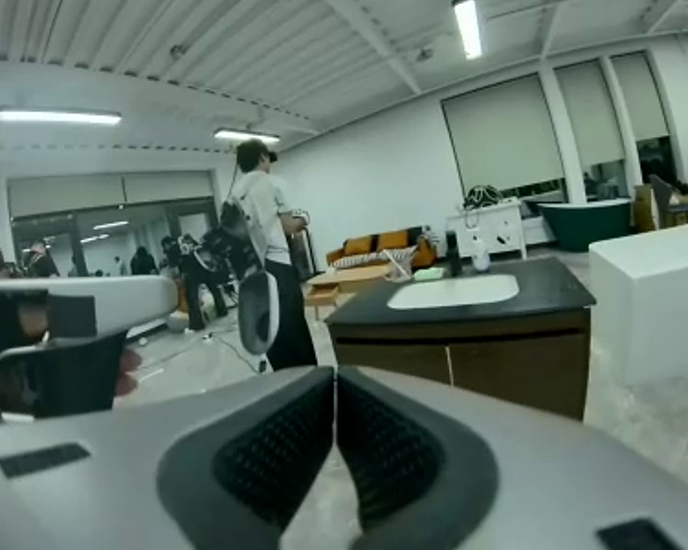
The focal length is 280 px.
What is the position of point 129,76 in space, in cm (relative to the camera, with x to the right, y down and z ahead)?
(-208.2, -184.5, 181.0)

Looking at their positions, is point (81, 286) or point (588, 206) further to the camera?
point (588, 206)

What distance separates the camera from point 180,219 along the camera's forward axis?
452.5 centimetres

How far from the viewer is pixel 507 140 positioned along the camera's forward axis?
141.20 inches

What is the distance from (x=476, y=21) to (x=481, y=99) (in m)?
2.131

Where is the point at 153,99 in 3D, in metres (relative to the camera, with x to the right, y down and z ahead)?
(-2.056, -1.813, 2.215)

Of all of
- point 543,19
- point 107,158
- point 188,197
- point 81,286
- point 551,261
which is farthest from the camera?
point 188,197

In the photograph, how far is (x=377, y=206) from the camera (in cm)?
477.0

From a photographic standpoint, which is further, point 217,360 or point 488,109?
point 488,109

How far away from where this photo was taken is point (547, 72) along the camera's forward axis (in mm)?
2889

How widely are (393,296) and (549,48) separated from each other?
4449 millimetres

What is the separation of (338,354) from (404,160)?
4.145 meters

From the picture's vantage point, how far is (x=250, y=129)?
4143 mm

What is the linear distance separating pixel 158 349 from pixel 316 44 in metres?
4.121

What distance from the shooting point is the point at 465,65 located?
319.7 centimetres

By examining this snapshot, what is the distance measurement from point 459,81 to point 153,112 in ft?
14.781

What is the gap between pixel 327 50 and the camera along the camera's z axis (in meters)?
2.397

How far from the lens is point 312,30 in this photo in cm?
200.6

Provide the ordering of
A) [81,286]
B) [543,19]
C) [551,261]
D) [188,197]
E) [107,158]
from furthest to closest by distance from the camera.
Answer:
1. [188,197]
2. [107,158]
3. [543,19]
4. [551,261]
5. [81,286]

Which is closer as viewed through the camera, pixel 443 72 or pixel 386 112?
pixel 443 72

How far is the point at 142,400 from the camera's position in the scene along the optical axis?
2.063 metres

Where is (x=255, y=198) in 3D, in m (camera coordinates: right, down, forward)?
(-0.481, -0.408, 1.422)

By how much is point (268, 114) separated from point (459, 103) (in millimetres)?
3003
